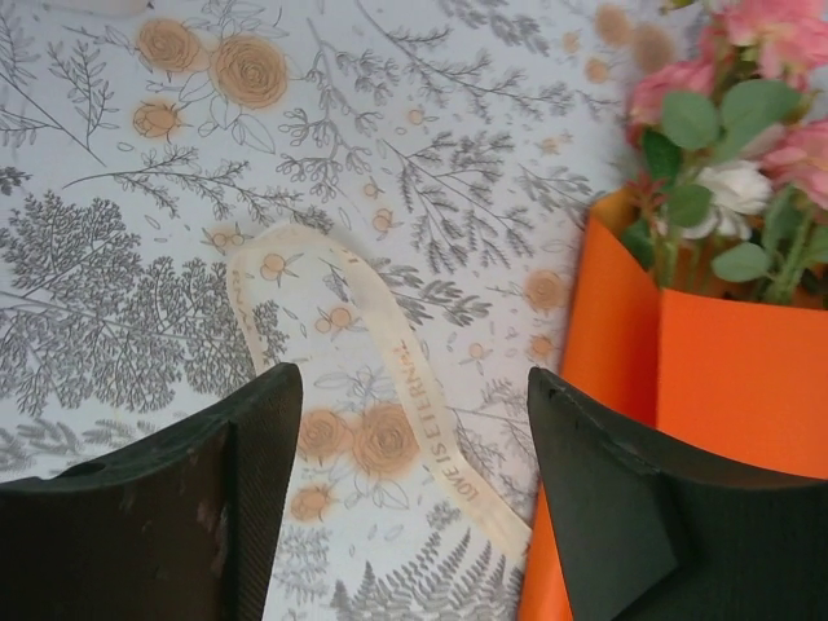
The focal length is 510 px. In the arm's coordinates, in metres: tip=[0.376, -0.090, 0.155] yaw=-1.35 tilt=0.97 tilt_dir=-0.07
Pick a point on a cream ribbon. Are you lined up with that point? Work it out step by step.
Cream ribbon: at (479, 501)
Going straight down, the gripper lands at: (314, 355)
Gap right in the picture: about 0.107 m
Gap up in the picture: about -0.095 m
Picture right, in the arm's axes = (cos(yaw), sin(yaw)) = (cos(-1.35), sin(-1.35)) = (0.219, -0.976)
Picture up, in the arm's axes = (-sin(yaw), cos(yaw)) = (0.976, 0.219)
Move = gap right * picture right + gap up * picture up = 0.107 * (0.219, -0.976) + (-0.095) * (0.976, 0.219) = (-0.069, -0.125) m
Goal = tip + move = (0.376, -0.090) + (-0.069, -0.125) = (0.307, -0.215) m
Length of the move = sqrt((-0.069)^2 + (-0.125)^2) = 0.143 m
Lined up (within 0.02 m)? 0.143 >= 0.02, so no
